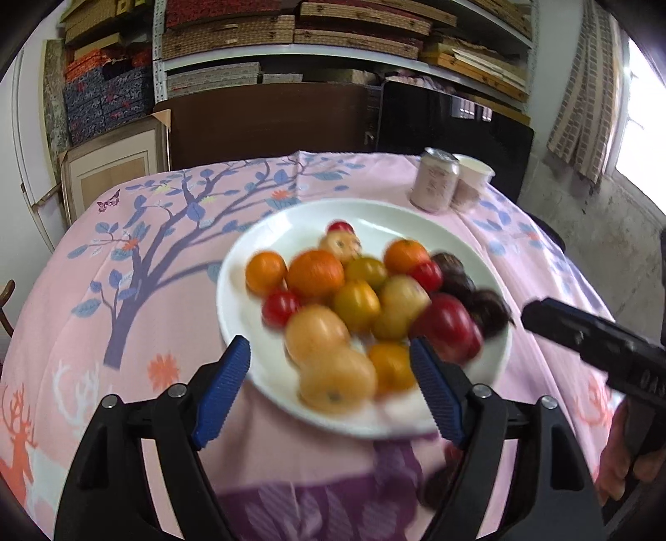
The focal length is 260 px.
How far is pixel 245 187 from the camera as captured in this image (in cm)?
37.1

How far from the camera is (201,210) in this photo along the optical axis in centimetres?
32.1

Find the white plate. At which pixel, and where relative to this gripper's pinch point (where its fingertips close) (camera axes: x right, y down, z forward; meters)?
(249, 246), offset (-0.073, -0.061, 0.099)

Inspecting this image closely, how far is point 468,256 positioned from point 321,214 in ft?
0.56

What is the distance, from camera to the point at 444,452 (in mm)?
134

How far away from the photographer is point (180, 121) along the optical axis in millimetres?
764

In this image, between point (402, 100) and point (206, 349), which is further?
point (402, 100)

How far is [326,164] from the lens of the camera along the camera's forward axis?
45.4 cm

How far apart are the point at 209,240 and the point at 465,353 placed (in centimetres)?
28.1

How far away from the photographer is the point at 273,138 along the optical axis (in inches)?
35.95

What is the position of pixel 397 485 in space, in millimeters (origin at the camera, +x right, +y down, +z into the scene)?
(44, 137, 120)

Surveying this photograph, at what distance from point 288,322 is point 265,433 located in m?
0.08

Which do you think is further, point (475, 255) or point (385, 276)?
point (475, 255)

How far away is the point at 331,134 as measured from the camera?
0.95 m

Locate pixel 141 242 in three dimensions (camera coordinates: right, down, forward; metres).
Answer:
(-0.243, -0.041, 0.267)

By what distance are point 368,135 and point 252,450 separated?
1.14m

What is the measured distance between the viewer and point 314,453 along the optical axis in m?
0.14

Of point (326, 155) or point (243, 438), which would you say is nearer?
point (243, 438)
